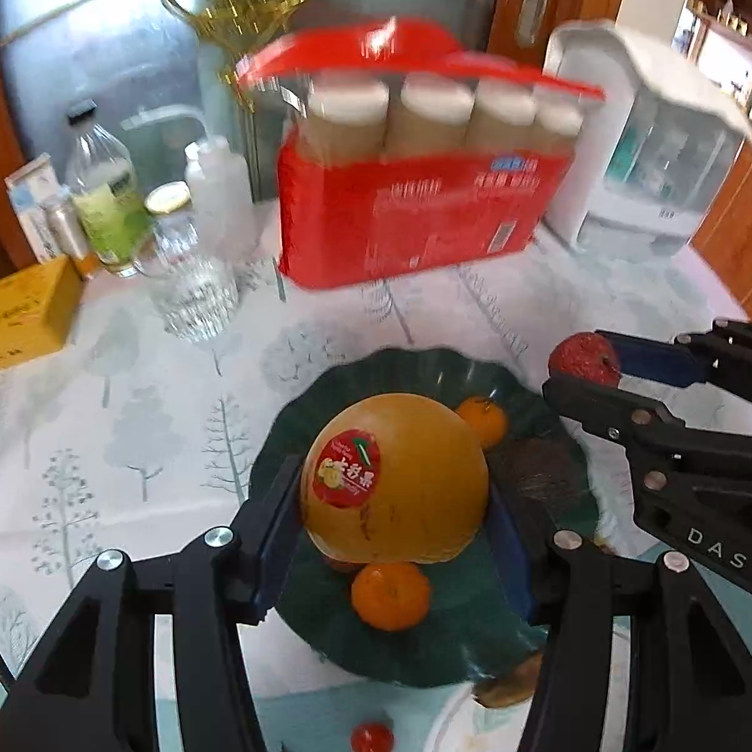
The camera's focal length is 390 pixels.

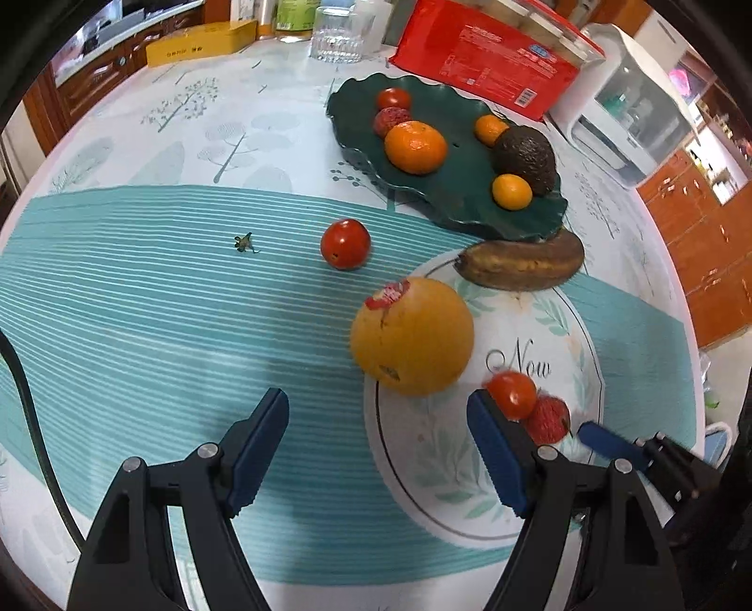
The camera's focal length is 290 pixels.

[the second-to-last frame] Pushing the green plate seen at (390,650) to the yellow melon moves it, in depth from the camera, closer
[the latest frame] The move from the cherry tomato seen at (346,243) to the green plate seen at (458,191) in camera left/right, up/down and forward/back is 0.081 m right, 0.061 m up and 0.061 m forward.
